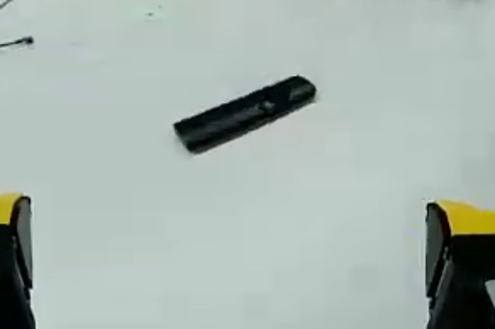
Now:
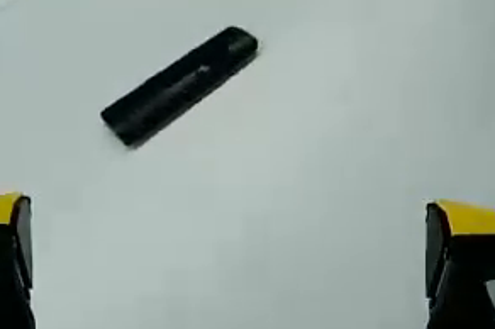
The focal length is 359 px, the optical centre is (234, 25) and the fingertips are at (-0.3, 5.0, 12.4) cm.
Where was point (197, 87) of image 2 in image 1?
[258, 117]
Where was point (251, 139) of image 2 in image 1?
[295, 163]
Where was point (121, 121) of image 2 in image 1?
[190, 132]
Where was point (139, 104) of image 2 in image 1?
[208, 122]
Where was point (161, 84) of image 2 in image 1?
[229, 110]
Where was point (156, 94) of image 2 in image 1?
[224, 116]
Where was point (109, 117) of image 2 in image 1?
[180, 128]
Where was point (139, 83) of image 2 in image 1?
[212, 107]
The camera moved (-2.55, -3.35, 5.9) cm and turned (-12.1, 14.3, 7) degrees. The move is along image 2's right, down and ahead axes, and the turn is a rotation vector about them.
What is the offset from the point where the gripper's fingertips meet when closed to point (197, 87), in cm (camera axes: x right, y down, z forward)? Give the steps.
In image 1: (258, 117)
Lens distortion: small
Without the rotation = (258, 117) rotated by (12.1, -14.3, -7) degrees = (174, 42)
Disparity in y = 42 - 87 = -45 px
Pixels from centre = 42 - 25 = 17 px
Depth = (focal length · move down - pixels from centre · move ahead) / disparity = (359 · (-3.35) - 17 · 5.9) / (-45) = (-1202.65 - 100.3) / (-45) = -1302.95 / (-45) = 29.0 cm
Right of the camera = (x - centre x) · depth / focal length = (197 - 234) · 29.0 / 359 = -3.0 cm
Down from the camera = (y - centre y) · depth / focal length = (87 - 25) · 29.0 / 359 = 5.0 cm
From the fingertips = (right, down, depth) - fingertips = (-3.0, 5.0, 29.0) - (-0.3, 5.0, 12.4) = (-2.7, 0.0, 16.6) cm
Between the fingers? no
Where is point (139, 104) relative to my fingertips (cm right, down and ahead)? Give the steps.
In image 1: (208, 122)
Lens distortion: small
Without the rotation = (208, 122) rotated by (12.1, -14.3, -7) degrees = (125, 54)
Disparity in y = 54 - 104 = -50 px
Pixels from centre = 54 - 25 = 29 px
Depth = (focal length · move down - pixels from centre · move ahead) / disparity = (359 · (-3.35) - 29 · 5.9) / (-50) = (-1202.65 - 171.1) / (-50) = -1373.75 / (-50) = 27.5 cm
Right of the camera ≈ -7.5 cm
Down from the camera ≈ 6.3 cm
From the fingertips = (right, down, depth) - fingertips = (-7.5, 6.3, 27.5) - (-0.3, 5.0, 12.4) = (-7.2, 1.3, 15.1) cm
Between the fingers? no
